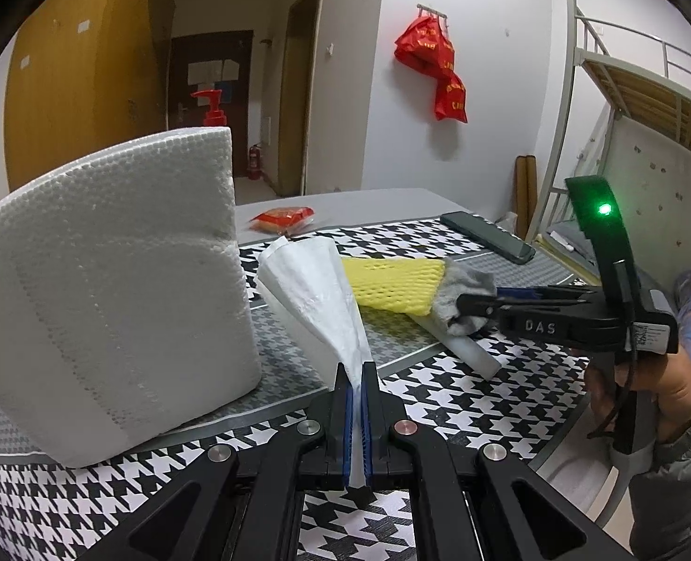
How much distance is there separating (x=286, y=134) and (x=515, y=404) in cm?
284.0

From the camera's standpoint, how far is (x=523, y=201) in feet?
6.33

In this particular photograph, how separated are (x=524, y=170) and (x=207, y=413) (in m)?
2.46

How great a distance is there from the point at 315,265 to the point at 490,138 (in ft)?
6.55

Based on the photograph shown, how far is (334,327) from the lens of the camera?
11.4 centimetres

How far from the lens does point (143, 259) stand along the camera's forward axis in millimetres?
97

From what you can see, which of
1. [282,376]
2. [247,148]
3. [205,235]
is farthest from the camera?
[247,148]

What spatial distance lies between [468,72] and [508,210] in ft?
4.03

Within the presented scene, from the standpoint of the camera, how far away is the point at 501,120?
1.54 m

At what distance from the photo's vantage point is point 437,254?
0.37 m

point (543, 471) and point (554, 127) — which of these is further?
point (554, 127)

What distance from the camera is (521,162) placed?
71.79 inches

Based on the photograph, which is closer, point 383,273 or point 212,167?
point 212,167

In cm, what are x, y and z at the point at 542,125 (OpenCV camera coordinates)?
(159.0, -130.8, 169.7)

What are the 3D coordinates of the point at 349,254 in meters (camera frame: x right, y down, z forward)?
(0.004, -0.031, 0.350)

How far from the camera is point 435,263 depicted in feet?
0.85

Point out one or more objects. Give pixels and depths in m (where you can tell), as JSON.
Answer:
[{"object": "grey cloth", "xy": [465, 289], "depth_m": 0.232}, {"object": "folded white paper towel", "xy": [316, 289], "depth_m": 0.121}, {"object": "large white foam block", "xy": [110, 289], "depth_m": 0.090}, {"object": "yellow net", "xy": [391, 282]}]

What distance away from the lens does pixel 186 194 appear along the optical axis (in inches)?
3.87
